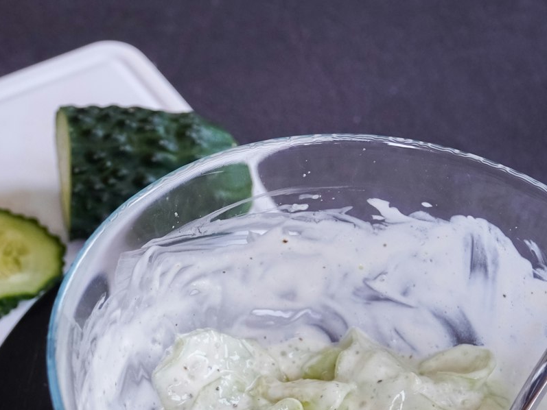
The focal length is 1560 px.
- camera-to-cucumber piece at (122, 156) distance: 54.4cm
